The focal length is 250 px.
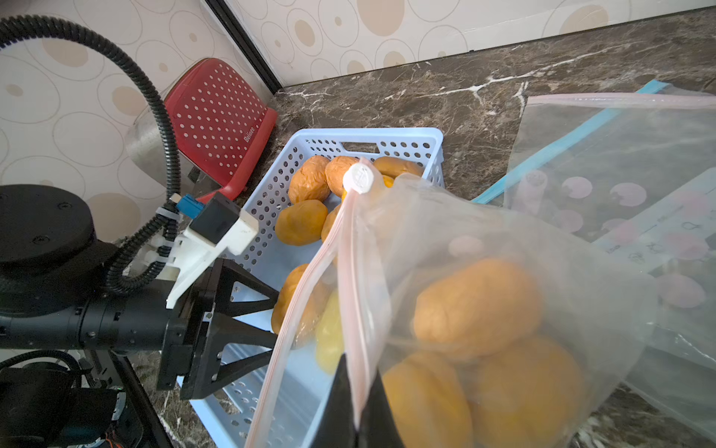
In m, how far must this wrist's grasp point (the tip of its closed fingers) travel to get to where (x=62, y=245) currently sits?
0.18

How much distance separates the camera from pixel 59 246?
0.15 meters

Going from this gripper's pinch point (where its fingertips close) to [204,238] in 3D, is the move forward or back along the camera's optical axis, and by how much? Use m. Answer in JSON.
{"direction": "forward", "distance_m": 0.078}

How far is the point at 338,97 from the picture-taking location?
58.8cm

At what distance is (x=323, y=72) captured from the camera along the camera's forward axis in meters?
0.71

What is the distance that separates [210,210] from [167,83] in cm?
65.6

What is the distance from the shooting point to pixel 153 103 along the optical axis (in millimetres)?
147

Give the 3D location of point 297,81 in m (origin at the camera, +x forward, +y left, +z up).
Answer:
(0.781, 0.185, 0.409)

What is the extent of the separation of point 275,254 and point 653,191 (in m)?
0.45

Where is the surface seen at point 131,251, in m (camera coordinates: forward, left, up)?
(0.164, 0.148, -0.018)

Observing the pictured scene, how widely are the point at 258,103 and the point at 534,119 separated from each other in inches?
22.15

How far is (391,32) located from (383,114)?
199mm

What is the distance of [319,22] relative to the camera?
1.947ft

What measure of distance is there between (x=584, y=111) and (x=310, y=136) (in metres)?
0.36

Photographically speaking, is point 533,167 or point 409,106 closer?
point 533,167

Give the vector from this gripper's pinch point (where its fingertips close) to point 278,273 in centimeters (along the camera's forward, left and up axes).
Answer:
(28.7, 11.9, -2.2)

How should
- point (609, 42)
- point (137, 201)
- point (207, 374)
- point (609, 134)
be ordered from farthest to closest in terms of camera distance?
point (137, 201)
point (609, 42)
point (609, 134)
point (207, 374)

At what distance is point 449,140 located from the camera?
373mm

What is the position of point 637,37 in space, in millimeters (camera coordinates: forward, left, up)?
(322, -362, 222)

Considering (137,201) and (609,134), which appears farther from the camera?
(137,201)

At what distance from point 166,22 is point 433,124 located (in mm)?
680

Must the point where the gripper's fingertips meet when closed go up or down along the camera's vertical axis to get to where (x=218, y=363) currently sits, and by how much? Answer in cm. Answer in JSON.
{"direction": "down", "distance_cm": 5.7}

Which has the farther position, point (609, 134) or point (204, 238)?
point (609, 134)

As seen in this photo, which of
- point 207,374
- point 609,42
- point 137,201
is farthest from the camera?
point 137,201

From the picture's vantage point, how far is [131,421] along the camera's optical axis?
35.4 cm

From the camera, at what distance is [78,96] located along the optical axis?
0.51m

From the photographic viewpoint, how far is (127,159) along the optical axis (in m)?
0.58
